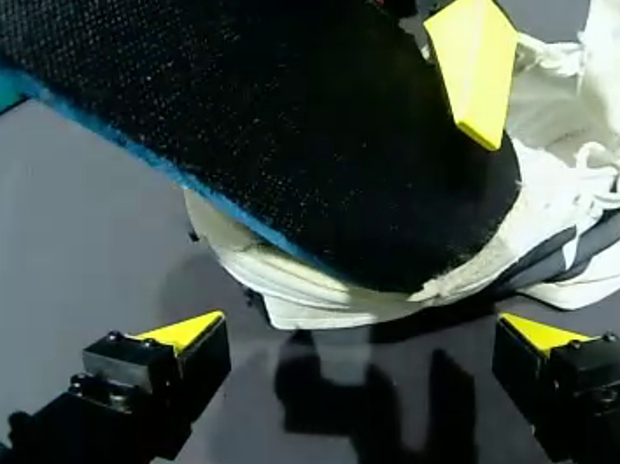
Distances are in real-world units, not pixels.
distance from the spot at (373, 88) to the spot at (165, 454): 0.101 m.
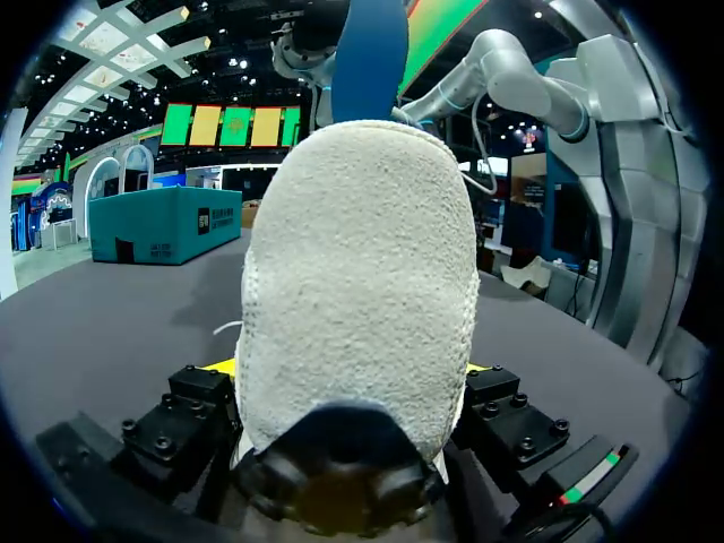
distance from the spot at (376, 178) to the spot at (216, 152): 5.804 m.
